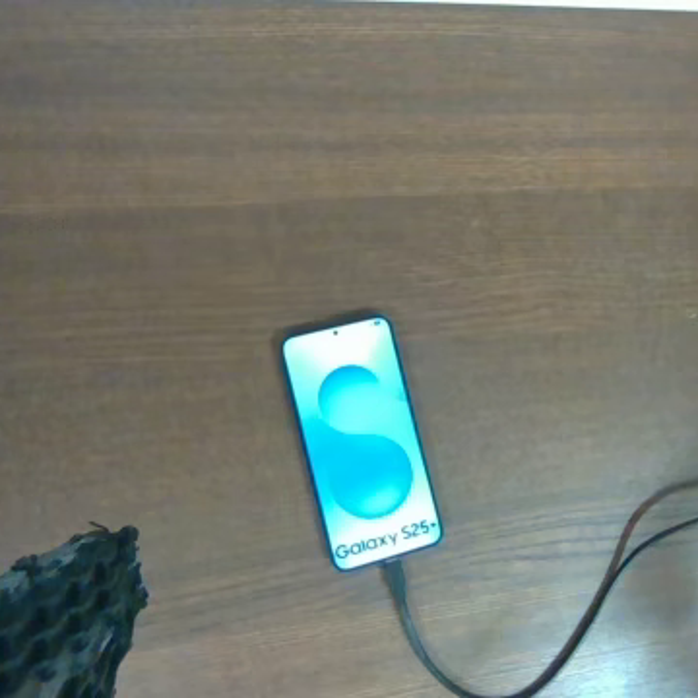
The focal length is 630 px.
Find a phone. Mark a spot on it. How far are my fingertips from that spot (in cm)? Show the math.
Where the fingertips would meet: at (433, 573), depth ≈ 9.5 cm
Phone: at (342, 357), depth ≈ 42.0 cm
Forward = object depth − fingertip depth = 42.0 − 9.5 = 32.5 cm
Right of the fingertips ≈ -6.4 cm
Down from the fingertips ≈ -2.9 cm
Total distance = √(forward² + right² + down²) = √(32.5² + (-6.4)² + (-2.9)²) = 33.3 cm
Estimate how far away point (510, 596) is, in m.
0.436
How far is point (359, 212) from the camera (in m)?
0.442
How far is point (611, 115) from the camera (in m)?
0.490
